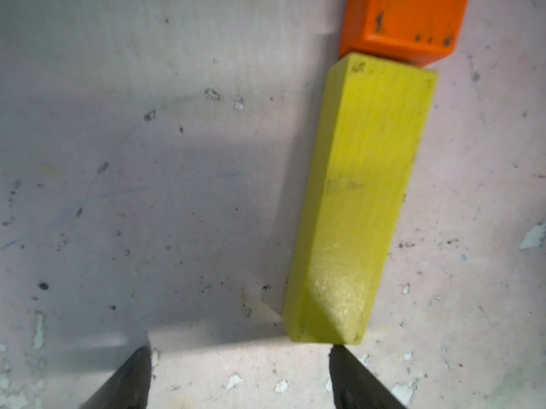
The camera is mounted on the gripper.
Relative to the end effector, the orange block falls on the right.
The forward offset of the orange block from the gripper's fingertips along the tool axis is 1.5 centimeters.
